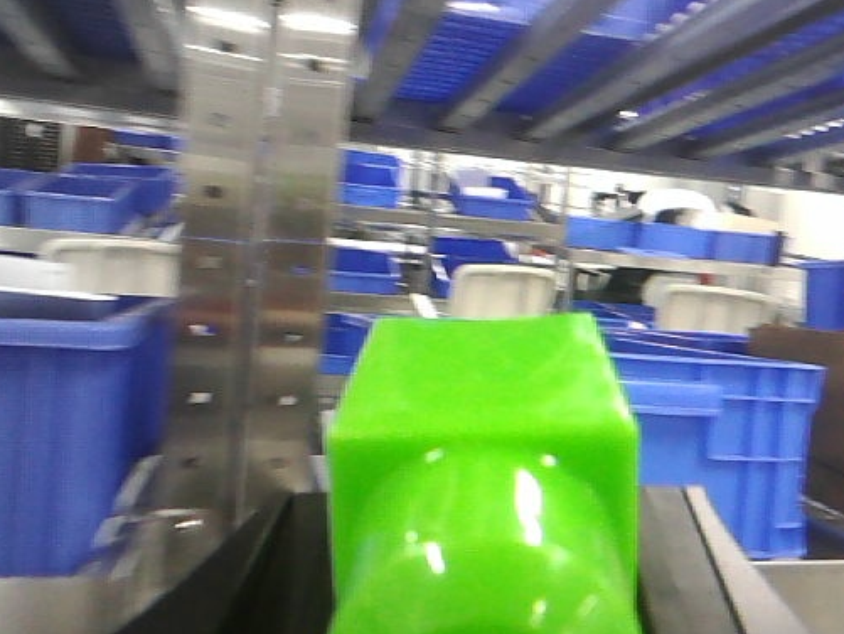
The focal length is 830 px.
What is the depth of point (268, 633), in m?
0.095
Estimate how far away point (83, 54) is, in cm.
113.4
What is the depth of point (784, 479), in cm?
70.4
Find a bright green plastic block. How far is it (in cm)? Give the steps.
Pixel: (479, 429)
Endpoints: (331, 530), (637, 530)
Apparent size = 637 - 331 = 306 px
Real size: about 3.2 cm
Depth = focal length * real size / apparent size = 830 * 3.2 / 306 = 8.7 cm
